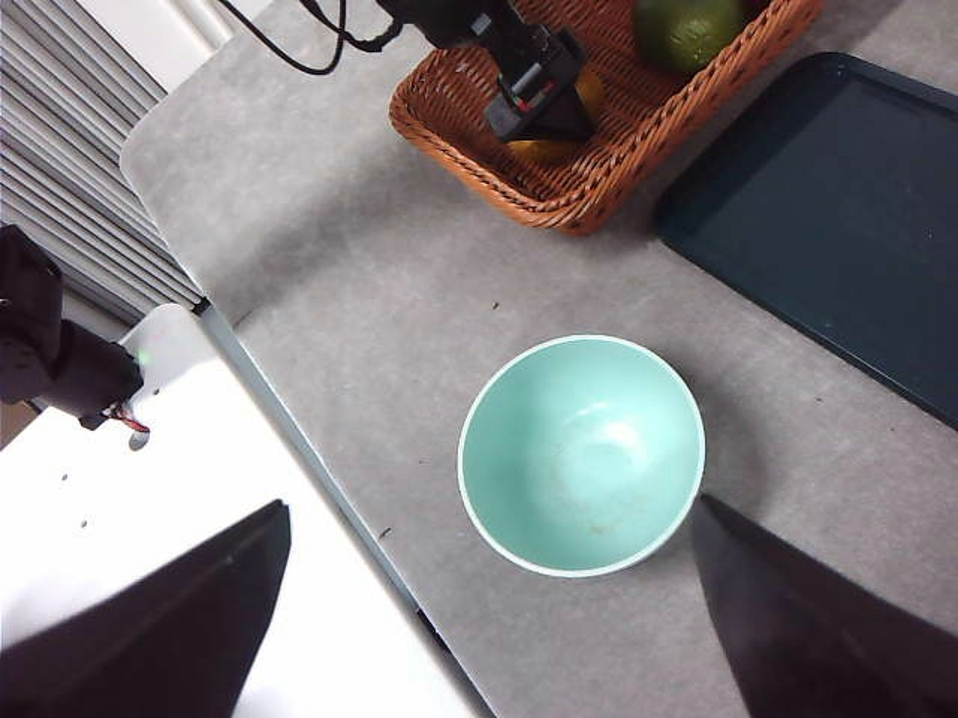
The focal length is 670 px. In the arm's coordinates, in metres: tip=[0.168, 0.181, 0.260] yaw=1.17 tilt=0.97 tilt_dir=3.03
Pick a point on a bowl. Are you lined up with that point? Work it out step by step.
Bowl: pixel (581, 450)
Spot straight below the gripper: (688, 668)
Error right in the image ≈ -0.040 m
Error up in the image ≈ 0.110 m
Image right, in the arm's axes = (cos(yaw), sin(yaw)) = (cos(1.17), sin(1.17)) = (0.390, 0.921)
Image up, in the arm's axes = (-sin(yaw), cos(yaw)) = (-0.921, 0.390)
Move = error right * image right + error up * image up = -0.040 * (0.390, 0.921) + 0.110 * (-0.921, 0.390) = (-0.117, 0.006) m
Goal = tip + move = (0.168, 0.181) + (-0.117, 0.006) = (0.051, 0.187) m
Length of the move = sqrt((-0.117)^2 + 0.006^2) = 0.117 m
Lined up (within 0.02 m)? 0.117 >= 0.02, so no
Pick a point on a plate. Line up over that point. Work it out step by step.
Plate: pixel (838, 226)
Spot straight below the gripper: (688, 668)
Error right in the image ≈ 0.114 m
Error up in the image ≈ 0.218 m
Image right, in the arm's axes = (cos(yaw), sin(yaw)) = (cos(1.17), sin(1.17)) = (0.390, 0.921)
Image up, in the arm's axes = (-sin(yaw), cos(yaw)) = (-0.921, 0.390)
Move = error right * image right + error up * image up = 0.114 * (0.390, 0.921) + 0.218 * (-0.921, 0.390) = (-0.156, 0.190) m
Goal = tip + move = (0.168, 0.181) + (-0.156, 0.190) = (0.012, 0.371) m
Length of the move = sqrt((-0.156)^2 + 0.190^2) = 0.246 m
Already lined up (within 0.02 m)? 0.246 >= 0.02, so no
